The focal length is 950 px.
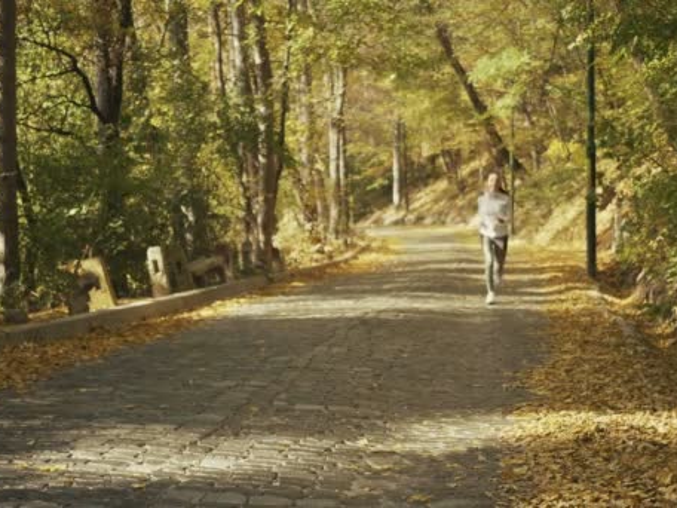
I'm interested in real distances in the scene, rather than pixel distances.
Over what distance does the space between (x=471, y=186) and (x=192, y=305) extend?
48.8 metres

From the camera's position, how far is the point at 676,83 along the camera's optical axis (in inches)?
351

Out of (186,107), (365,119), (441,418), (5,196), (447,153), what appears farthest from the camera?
(447,153)

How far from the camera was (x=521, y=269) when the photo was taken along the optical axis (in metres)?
23.7

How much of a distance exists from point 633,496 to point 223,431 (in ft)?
9.19

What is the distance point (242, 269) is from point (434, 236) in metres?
25.5

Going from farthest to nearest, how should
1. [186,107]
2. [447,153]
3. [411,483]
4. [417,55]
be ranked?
1. [447,153]
2. [417,55]
3. [186,107]
4. [411,483]

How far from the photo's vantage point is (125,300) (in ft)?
47.4

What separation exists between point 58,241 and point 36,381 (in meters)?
5.10

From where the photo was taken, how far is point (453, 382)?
28.5ft

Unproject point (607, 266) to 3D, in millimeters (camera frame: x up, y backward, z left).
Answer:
(-296, -22301, -6317)

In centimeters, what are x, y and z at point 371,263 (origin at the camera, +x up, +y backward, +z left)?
(-27, -2685, -94)

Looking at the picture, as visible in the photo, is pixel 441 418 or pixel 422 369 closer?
pixel 441 418

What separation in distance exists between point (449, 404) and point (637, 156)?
7.11 metres

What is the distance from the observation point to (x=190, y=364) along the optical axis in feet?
31.1

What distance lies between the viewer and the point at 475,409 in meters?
7.61

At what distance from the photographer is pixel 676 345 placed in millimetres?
11270

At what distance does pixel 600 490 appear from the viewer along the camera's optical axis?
530cm

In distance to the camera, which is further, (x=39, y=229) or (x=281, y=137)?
(x=281, y=137)

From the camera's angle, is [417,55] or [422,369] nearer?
[422,369]

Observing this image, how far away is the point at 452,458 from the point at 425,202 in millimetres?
61384

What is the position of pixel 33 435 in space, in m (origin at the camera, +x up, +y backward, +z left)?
(-1.23, -6.42, 2.06)

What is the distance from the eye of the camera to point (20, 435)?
21.1 ft
